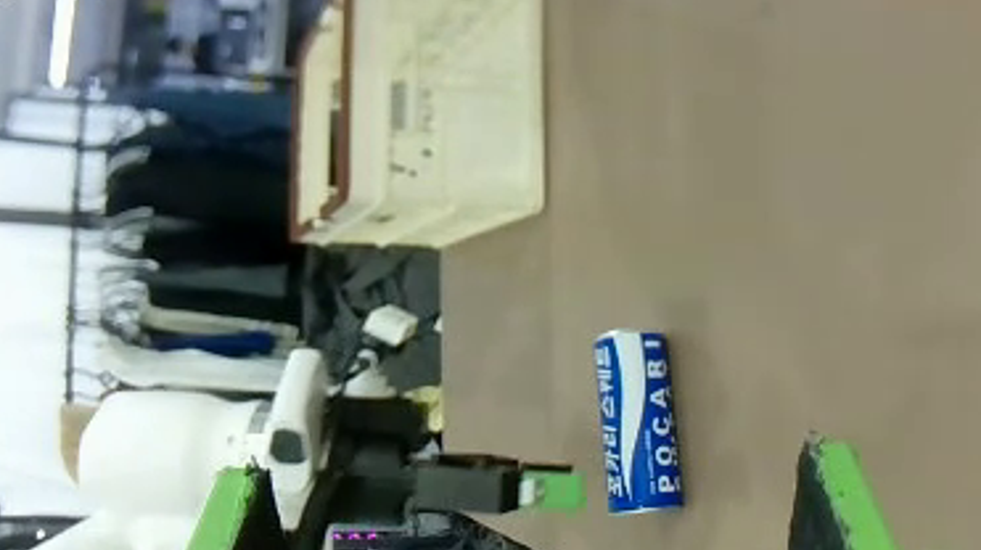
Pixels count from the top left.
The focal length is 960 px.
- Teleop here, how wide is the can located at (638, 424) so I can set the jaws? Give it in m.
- Looks like 0.055 metres.
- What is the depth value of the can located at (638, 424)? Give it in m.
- 0.664 metres from the camera.
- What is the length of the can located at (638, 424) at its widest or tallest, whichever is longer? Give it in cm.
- Approximately 13.0 centimetres.
